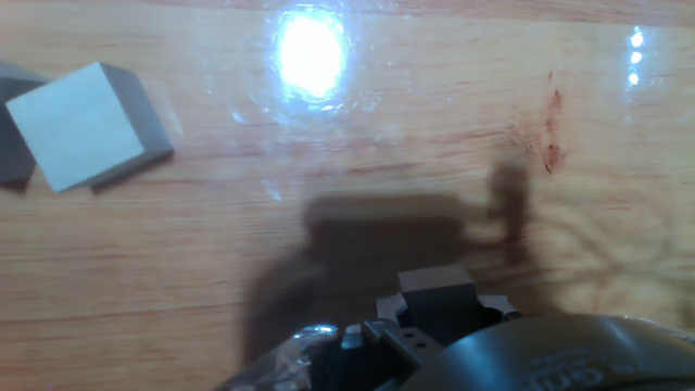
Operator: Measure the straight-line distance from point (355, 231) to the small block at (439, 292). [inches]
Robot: Around 5.9 in.
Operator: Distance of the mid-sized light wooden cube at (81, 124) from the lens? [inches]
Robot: It's roughly 9.5 in from the lens.
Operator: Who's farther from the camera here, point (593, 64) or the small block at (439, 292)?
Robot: Point (593, 64) is further.
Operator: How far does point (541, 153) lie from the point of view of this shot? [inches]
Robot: Approximately 12.2 in.
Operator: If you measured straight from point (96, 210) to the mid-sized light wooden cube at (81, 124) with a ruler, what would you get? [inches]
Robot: Around 2.8 in, point to point.
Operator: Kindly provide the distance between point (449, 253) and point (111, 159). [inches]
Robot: Just about 7.9 in.
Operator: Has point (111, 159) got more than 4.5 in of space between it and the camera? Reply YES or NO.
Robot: YES
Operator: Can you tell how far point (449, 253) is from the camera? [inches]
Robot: 12.4 in.
